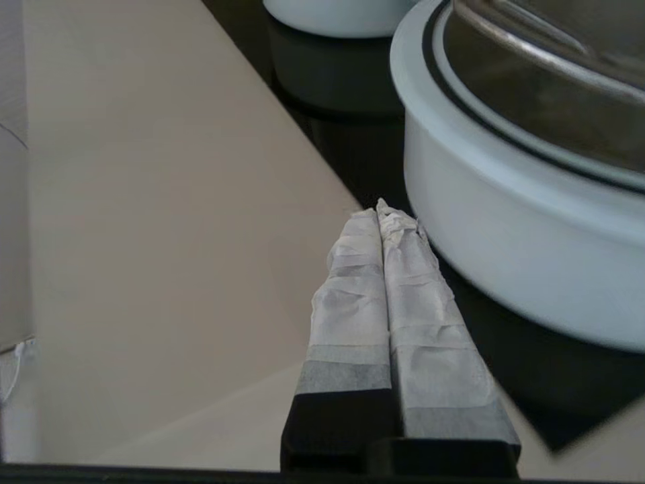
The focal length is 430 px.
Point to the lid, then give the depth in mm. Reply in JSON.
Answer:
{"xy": [618, 114], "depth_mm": 373}

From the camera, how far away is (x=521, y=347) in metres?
0.276

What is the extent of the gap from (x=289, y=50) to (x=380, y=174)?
0.264 m

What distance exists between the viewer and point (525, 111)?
390mm

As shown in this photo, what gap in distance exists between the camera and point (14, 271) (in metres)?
0.363

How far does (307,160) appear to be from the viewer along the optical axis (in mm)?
415

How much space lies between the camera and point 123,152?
17.84 inches

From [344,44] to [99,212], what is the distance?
0.352 metres

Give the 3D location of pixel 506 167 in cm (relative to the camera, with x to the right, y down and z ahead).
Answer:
(9.4, -3.8, 21.6)

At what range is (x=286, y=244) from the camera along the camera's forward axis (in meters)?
0.342

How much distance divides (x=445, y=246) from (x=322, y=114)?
225mm

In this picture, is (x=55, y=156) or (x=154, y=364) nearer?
(x=154, y=364)

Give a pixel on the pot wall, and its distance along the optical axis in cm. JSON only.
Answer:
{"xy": [557, 269], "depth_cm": 23.6}

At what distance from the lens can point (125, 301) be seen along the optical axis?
1.080 feet

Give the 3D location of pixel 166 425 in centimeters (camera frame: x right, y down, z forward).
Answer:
(-9.3, 11.0, 26.5)

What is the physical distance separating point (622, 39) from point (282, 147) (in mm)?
341

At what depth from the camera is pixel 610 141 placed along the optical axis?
0.364 metres

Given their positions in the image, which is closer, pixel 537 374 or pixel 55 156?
pixel 537 374

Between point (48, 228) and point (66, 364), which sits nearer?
point (66, 364)
